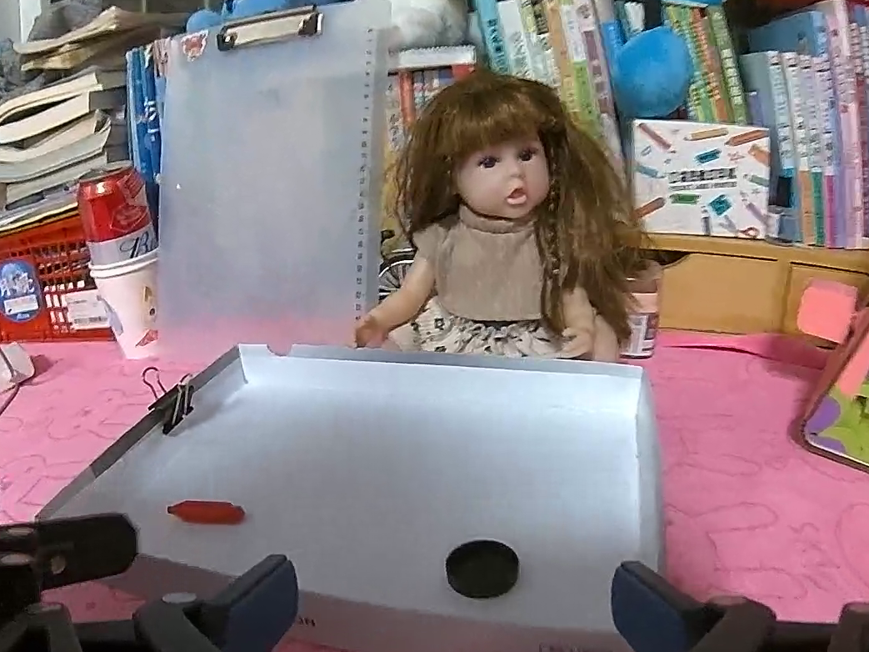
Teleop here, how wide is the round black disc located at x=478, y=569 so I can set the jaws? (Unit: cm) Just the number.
3.3
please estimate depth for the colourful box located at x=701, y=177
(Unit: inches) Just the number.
18.1
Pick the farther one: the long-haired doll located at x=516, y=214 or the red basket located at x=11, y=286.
red basket
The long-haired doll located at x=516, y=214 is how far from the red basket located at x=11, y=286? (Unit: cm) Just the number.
60.3
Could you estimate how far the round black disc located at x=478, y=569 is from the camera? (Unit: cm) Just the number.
28.0
